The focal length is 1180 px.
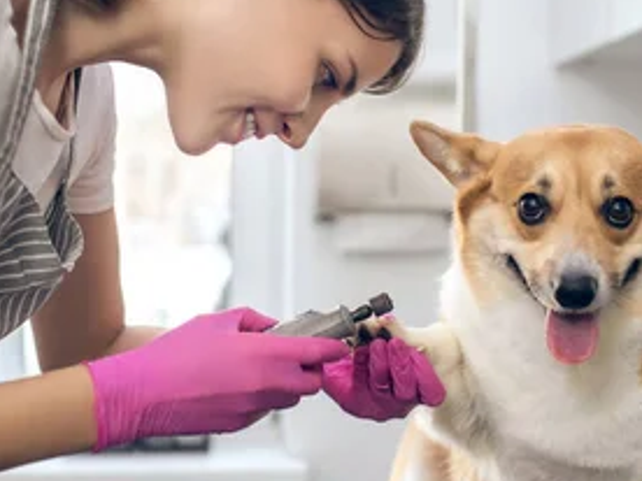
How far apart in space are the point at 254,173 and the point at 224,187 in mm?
63

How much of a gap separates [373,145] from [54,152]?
103cm

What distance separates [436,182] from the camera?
6.34 feet

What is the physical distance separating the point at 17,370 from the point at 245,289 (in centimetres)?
43

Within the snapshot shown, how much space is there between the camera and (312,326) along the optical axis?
97 centimetres

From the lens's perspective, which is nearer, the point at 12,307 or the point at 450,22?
the point at 12,307

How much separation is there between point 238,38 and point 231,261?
1.30 m

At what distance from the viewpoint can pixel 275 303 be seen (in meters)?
2.15

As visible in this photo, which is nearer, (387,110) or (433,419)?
(433,419)

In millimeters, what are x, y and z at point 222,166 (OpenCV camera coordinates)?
(-179, -136, 2161)

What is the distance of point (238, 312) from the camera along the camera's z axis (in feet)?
3.18

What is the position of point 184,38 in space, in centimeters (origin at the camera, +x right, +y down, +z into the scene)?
(-10, -15, 90)

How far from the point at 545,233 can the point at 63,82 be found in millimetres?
417

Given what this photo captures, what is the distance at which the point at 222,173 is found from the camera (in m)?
2.16

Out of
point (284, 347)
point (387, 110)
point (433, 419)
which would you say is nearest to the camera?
point (284, 347)

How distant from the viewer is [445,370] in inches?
42.3

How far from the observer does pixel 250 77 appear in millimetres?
899

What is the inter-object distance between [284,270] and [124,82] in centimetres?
44

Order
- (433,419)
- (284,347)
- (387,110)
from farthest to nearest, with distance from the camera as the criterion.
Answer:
(387,110)
(433,419)
(284,347)

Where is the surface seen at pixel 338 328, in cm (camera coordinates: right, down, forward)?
(1, 7, 97)

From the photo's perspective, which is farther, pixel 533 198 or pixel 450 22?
pixel 450 22

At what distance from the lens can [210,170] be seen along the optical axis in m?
2.16

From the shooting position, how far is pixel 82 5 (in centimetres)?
87
